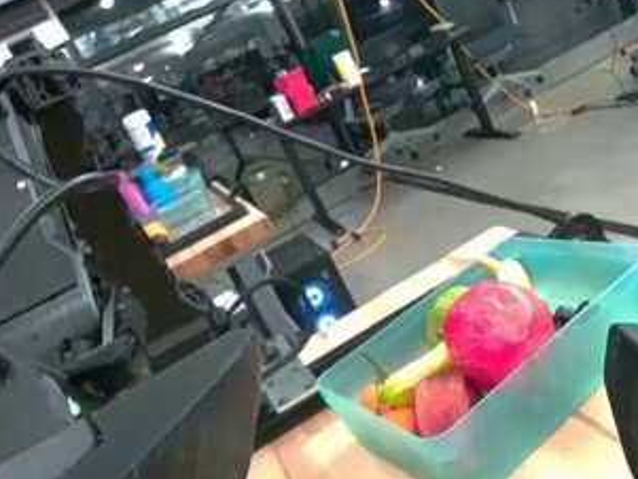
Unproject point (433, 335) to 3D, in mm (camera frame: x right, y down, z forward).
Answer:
(103, 85, 605)

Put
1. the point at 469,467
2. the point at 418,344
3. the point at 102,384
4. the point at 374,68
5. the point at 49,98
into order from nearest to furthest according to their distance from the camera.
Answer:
the point at 102,384, the point at 469,467, the point at 49,98, the point at 418,344, the point at 374,68

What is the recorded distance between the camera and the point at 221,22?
15.672 ft

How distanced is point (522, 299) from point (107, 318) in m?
0.289

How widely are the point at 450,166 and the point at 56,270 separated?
4.411 m

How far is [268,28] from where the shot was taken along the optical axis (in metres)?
4.781

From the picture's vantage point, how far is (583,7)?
16.042ft

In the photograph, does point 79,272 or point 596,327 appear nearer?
point 79,272

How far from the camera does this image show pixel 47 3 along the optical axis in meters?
4.725

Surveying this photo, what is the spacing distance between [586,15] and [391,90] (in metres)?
1.577

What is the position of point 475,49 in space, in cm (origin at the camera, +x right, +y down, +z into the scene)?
(110.5, -132.6, 475.6)

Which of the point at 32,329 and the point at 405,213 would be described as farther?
the point at 405,213

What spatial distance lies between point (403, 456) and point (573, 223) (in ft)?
1.185

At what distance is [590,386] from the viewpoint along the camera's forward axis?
50.1 cm

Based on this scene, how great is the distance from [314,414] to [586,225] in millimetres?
352

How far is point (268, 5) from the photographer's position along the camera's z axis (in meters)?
4.755

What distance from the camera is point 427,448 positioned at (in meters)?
0.455

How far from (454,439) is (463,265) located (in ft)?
1.353

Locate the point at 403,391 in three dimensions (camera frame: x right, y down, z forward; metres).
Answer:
(0.068, 0.120, 0.540)

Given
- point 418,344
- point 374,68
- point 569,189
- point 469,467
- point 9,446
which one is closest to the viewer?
point 9,446

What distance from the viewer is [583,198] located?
3.082 meters

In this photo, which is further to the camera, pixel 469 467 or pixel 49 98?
pixel 49 98

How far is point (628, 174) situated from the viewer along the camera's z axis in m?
3.093
